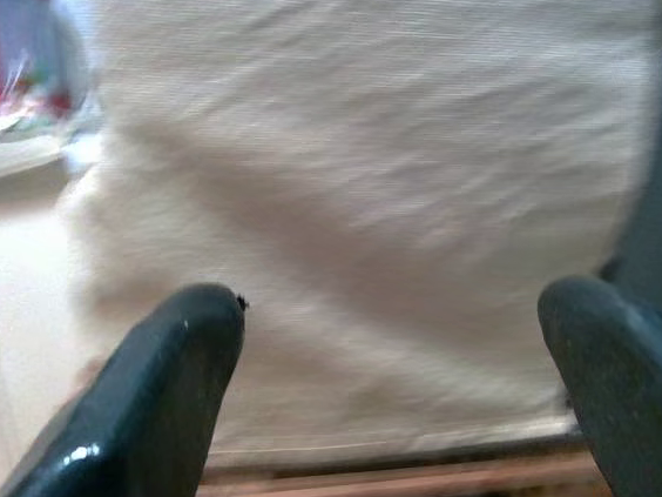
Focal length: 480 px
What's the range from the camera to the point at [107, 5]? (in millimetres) Approximately 227 millimetres.
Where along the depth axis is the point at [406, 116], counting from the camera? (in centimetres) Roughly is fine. 25 centimetres, roughly.
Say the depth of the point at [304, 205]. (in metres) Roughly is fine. Roughly 0.26 metres.
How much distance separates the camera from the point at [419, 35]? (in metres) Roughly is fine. 0.23 metres, roughly.
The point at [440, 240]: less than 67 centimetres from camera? Yes
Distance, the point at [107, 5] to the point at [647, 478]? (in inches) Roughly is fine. Just about 10 inches.
